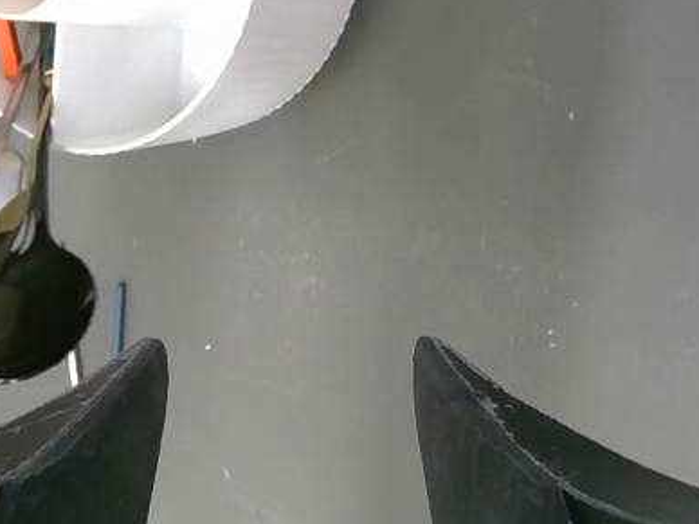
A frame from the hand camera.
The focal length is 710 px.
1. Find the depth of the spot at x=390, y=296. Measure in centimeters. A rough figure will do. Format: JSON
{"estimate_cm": 31}
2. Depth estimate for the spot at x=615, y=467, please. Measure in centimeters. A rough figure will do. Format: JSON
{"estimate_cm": 8}
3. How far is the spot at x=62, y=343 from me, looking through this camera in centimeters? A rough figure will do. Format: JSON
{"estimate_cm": 21}
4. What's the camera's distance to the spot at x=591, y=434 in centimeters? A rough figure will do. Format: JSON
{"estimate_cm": 29}
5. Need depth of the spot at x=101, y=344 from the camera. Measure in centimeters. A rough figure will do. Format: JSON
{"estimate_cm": 39}
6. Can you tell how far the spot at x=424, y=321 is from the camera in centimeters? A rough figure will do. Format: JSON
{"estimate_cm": 31}
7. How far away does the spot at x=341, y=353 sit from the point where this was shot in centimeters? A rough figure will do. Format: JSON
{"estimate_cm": 33}
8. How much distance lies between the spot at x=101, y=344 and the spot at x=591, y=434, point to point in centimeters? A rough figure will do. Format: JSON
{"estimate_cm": 26}
